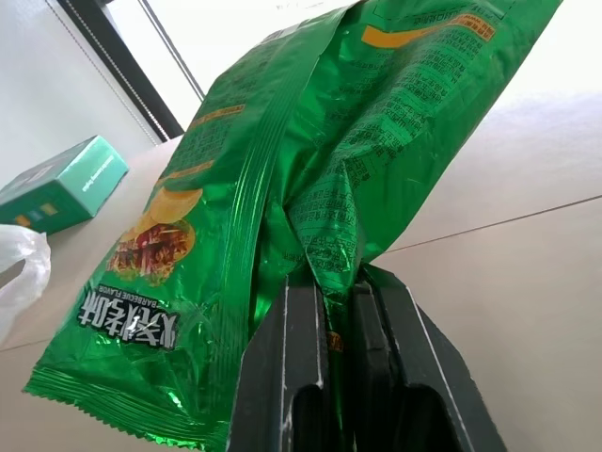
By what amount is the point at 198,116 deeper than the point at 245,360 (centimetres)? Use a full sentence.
Depth-wise, the point at 198,116 exceeds the point at 245,360 by 9 centimetres.
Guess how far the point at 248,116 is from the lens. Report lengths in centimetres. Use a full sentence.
The point at 248,116 has a depth from the camera of 13 centimetres.
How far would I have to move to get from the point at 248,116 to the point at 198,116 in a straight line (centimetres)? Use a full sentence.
A straight line from the point at 248,116 to the point at 198,116 would be 4 centimetres long.
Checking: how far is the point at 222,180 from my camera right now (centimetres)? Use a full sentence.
The z-distance from the camera to the point at 222,180 is 12 centimetres.
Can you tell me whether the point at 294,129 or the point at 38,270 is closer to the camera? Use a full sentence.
Checking the point at 294,129 against the point at 38,270, the one with less depth is the point at 294,129.
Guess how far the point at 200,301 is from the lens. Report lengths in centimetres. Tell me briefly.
The scene depth at the point at 200,301 is 11 centimetres.
